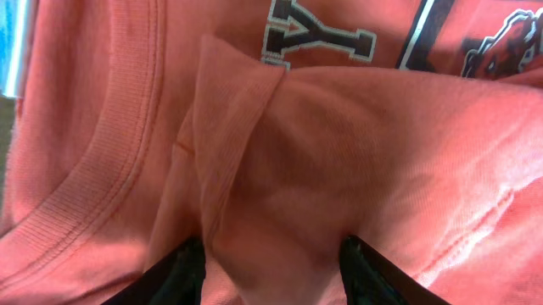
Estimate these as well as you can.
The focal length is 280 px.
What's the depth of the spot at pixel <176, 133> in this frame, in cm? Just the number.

10.5

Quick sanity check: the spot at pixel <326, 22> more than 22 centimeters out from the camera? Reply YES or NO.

NO.

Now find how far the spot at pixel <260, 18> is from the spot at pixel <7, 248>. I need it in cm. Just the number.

12.8

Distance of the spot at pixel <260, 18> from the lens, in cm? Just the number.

10.5

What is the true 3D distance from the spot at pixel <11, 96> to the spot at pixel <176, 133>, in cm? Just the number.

5.9

